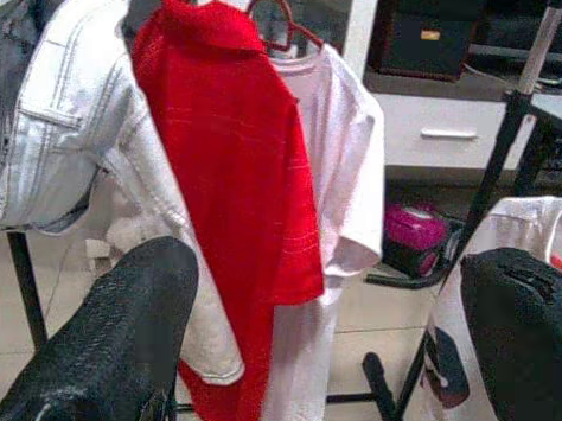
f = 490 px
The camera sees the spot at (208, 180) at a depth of 611 mm.
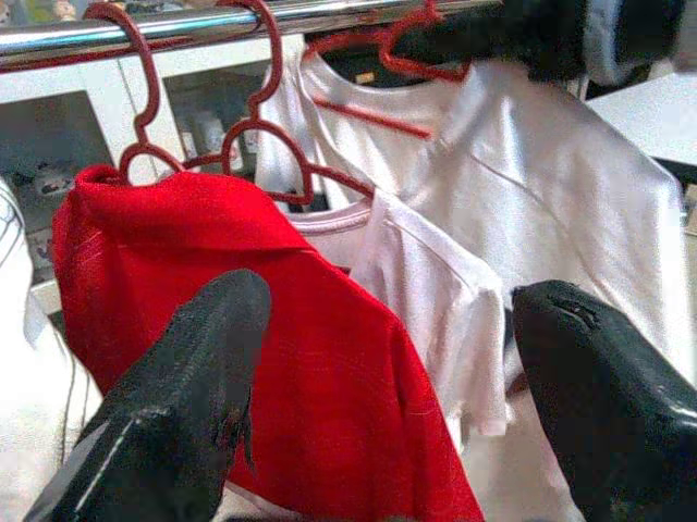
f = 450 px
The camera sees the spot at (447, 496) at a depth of 314 mm.
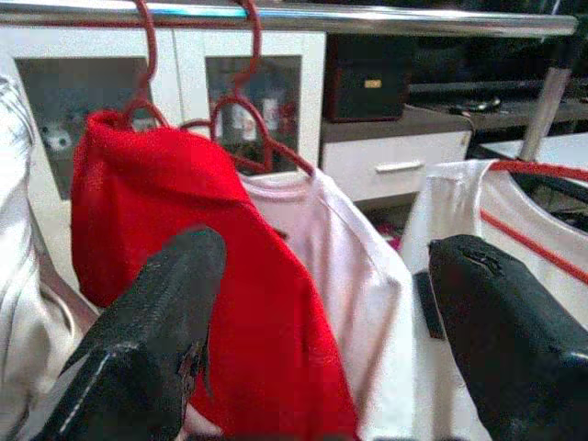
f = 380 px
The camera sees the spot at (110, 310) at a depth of 66 mm.
